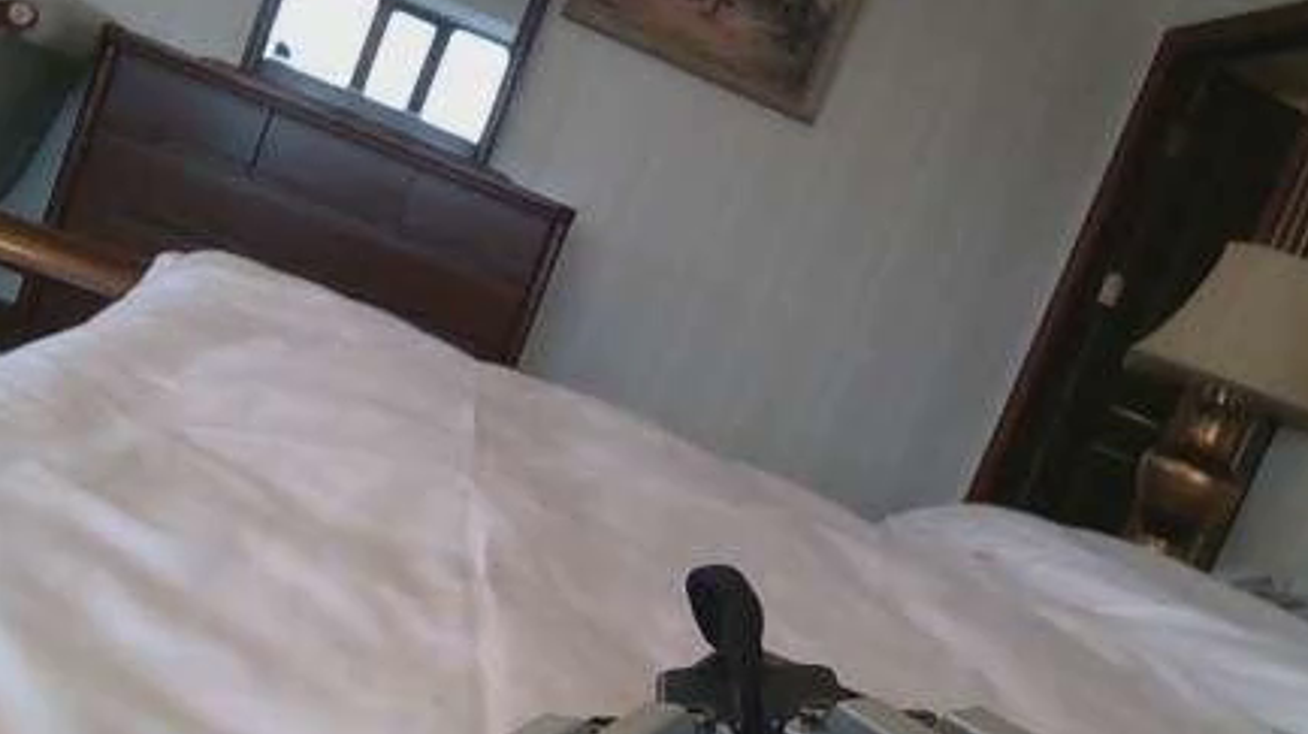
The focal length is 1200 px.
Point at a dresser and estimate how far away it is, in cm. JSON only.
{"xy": [194, 155], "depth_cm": 275.7}
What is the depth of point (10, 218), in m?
1.411
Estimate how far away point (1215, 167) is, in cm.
358.4
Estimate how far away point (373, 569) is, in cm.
54.5
